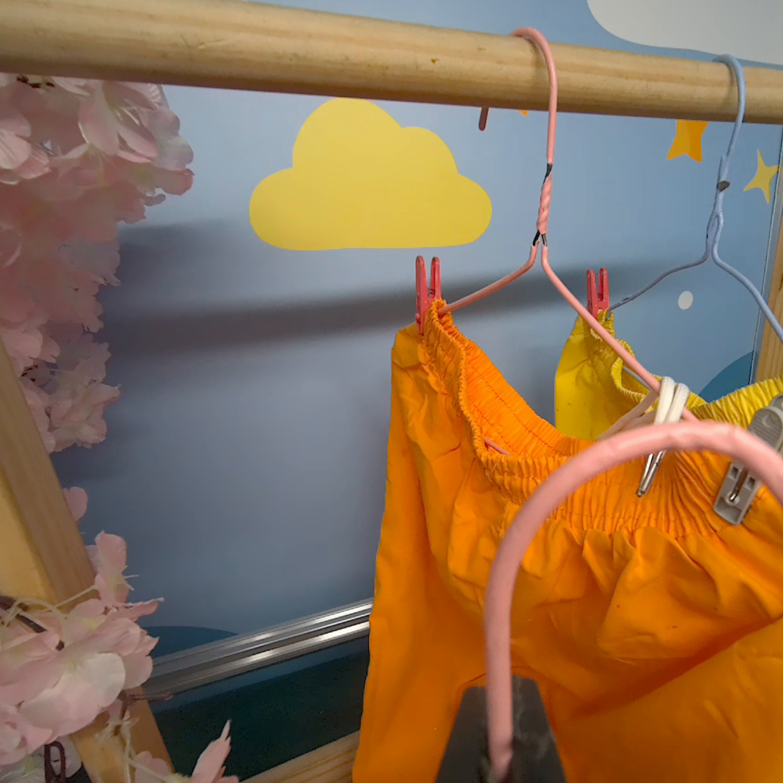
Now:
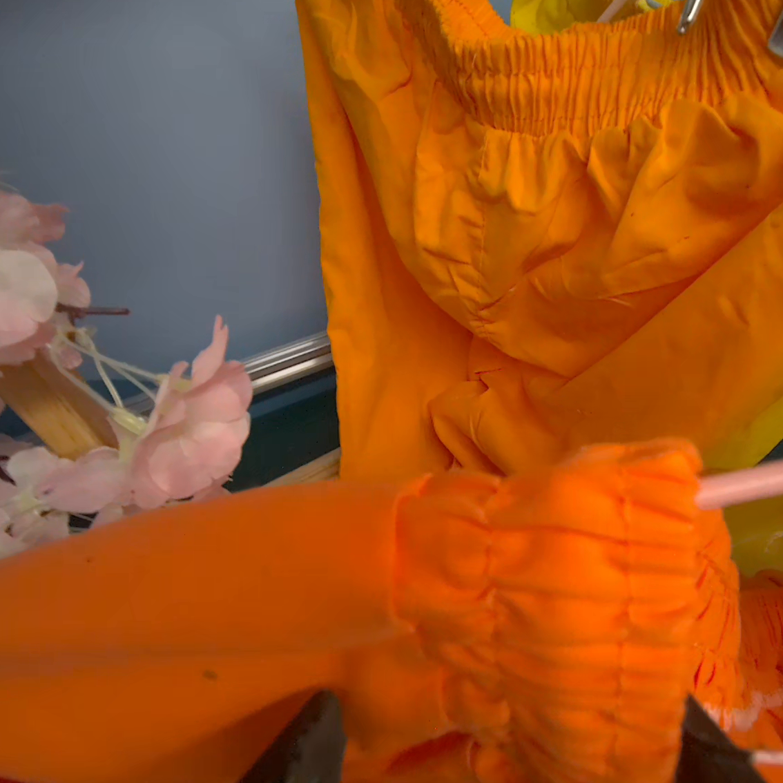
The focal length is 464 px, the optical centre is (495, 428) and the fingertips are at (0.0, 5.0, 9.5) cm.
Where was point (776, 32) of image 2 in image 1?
[718, 502]
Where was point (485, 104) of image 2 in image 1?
[505, 489]
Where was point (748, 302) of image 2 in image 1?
[734, 715]
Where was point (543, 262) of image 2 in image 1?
[556, 604]
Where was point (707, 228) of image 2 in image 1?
[693, 622]
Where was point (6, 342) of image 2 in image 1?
[70, 730]
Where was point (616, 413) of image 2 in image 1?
[630, 773]
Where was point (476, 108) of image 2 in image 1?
[499, 488]
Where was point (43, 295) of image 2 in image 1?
[114, 684]
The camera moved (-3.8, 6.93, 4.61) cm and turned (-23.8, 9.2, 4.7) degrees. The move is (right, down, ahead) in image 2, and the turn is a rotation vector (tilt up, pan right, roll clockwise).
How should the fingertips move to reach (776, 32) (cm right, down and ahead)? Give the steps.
Match in image 1: (718, 502)
Lens distortion: small, but non-square pixels can throw off triangulation
Estimated depth ~ 16.8 cm
Right of the camera ~ 10.2 cm
Down from the camera ~ -13.5 cm
From the fingertips = (right, down, depth) - fingertips = (10.2, -13.5, 16.8) - (0.0, 5.0, 9.5) = (10.2, -18.5, 7.3) cm
Is that point where the fingertips would close? no
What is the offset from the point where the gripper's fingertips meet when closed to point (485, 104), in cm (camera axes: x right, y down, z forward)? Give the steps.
Match in image 1: (505, 489)
Lens distortion: small, but non-square pixels can throw off triangulation
Estimated depth ~ 23.9 cm
Right of the camera ~ -0.5 cm
Down from the camera ~ -15.7 cm
From the fingertips = (right, down, depth) - fingertips = (-0.5, -15.7, 23.9) - (0.0, 5.0, 9.5) = (-0.5, -20.7, 14.4) cm
Is that point where the fingertips would close? no
